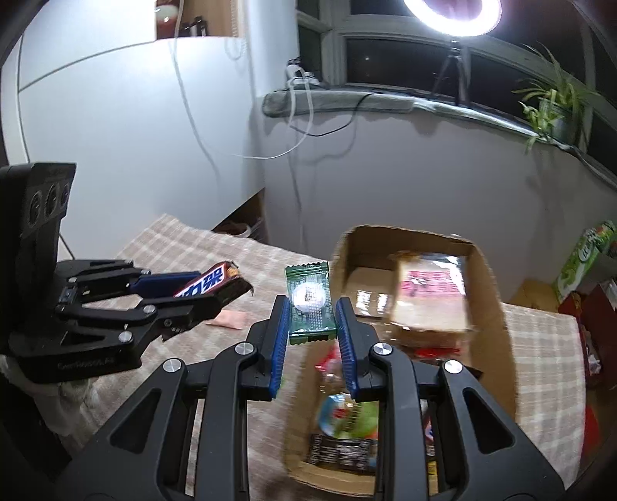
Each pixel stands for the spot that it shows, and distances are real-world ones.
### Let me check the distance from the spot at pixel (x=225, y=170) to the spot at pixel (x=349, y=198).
roughly 14.2 inches

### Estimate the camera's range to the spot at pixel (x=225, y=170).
roughly 23.6 inches

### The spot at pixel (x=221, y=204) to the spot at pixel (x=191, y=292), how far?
roughly 20.8 inches

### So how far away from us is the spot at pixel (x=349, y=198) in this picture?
roughly 26.7 inches

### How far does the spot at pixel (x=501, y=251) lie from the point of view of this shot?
roughly 21.2 inches

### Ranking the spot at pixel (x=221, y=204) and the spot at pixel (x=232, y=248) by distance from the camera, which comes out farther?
the spot at pixel (x=221, y=204)

